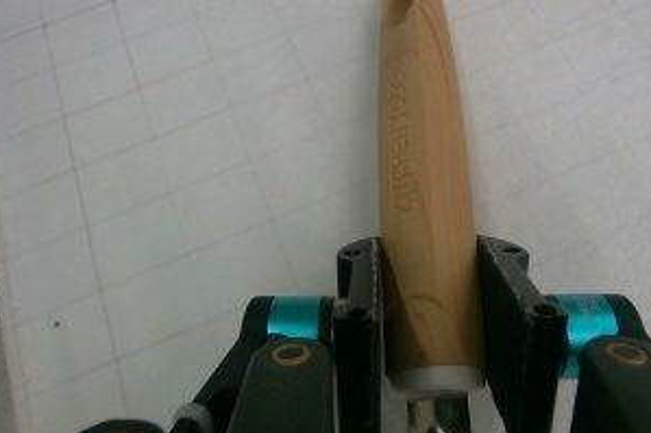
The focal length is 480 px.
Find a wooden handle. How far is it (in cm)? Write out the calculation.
Location: (425, 190)
Opposite edges: (379, 196), (468, 192)
Size in the image = √((468 − 379)² + (196 − 192)²) = 89 px
Physical size ≈ 1.8 cm
Distance = focal length × physical size / size in the image = 480 × 1.8 / 89 = 9.7 cm
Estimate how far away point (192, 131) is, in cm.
13.5
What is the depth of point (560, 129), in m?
0.128
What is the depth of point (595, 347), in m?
0.066
